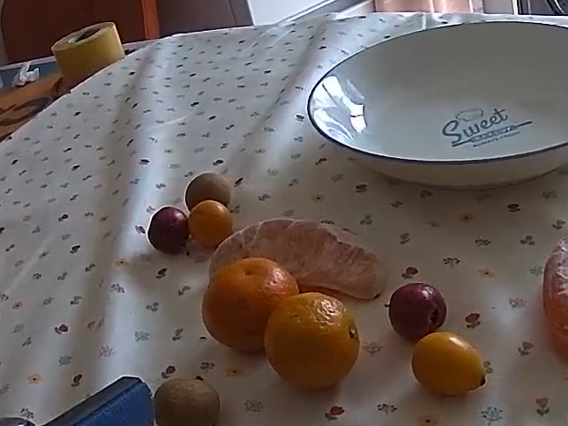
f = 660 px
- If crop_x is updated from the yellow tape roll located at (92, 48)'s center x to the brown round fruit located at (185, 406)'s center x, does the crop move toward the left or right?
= right
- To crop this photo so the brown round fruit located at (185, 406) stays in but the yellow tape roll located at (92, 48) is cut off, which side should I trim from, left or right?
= left
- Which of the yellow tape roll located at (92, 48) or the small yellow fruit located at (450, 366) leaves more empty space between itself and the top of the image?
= the small yellow fruit
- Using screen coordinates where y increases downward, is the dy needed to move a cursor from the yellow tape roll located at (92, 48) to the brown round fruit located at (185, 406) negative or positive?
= positive
